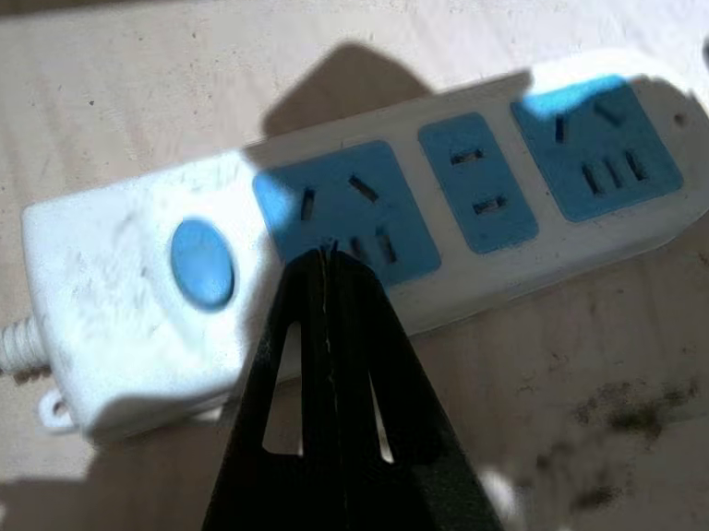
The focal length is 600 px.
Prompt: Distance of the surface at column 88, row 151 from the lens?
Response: 17.1 cm.

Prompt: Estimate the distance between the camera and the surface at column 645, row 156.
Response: 16.8 cm.

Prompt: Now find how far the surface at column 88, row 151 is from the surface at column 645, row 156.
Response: 15.5 cm.

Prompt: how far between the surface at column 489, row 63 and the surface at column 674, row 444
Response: 13.1 cm.

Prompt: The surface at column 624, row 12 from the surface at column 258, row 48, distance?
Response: 13.1 cm.

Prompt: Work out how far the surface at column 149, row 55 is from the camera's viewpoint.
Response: 18.8 cm.

